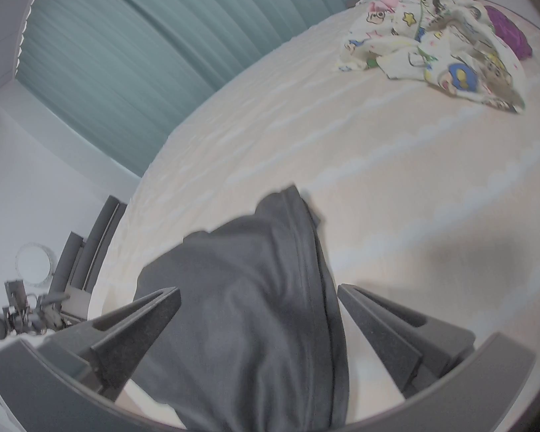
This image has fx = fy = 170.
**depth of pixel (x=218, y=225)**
About 0.22 metres from the camera.

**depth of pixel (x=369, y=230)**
About 0.12 metres from the camera.

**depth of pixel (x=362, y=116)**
About 0.17 metres from the camera.

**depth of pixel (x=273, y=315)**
About 0.12 metres from the camera.

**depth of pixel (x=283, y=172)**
About 0.20 metres from the camera.

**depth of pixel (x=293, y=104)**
About 0.27 metres from the camera.

